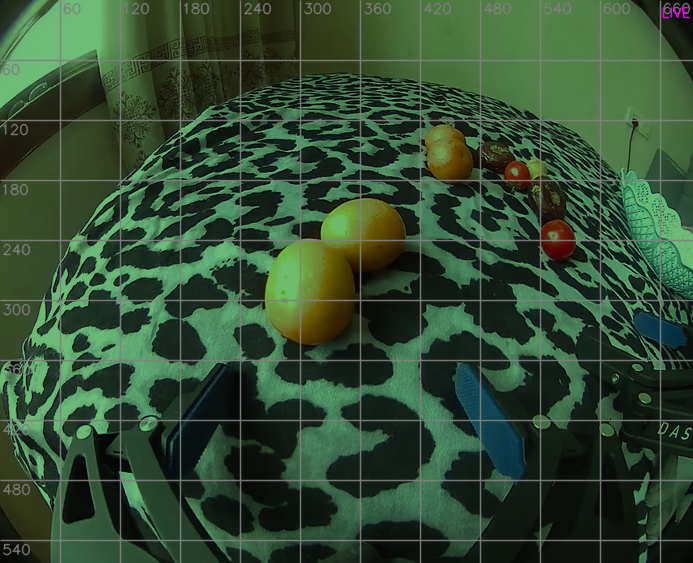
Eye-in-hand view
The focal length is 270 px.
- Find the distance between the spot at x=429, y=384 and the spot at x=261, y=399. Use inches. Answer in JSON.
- {"answer_in": 2.7}
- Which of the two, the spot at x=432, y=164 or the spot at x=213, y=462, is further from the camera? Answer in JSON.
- {"answer": "spot at x=432, y=164"}
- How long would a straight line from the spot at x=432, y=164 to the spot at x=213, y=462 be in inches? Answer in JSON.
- {"answer_in": 9.2}
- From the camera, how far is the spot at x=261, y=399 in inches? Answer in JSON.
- {"answer_in": 3.9}
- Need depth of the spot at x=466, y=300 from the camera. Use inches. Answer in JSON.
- {"answer_in": 5.1}
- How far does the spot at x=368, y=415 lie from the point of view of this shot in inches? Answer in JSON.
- {"answer_in": 3.8}
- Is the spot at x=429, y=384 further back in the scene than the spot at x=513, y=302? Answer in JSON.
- {"answer": false}
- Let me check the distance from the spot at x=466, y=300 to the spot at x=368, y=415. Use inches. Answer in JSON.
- {"answer_in": 2.9}
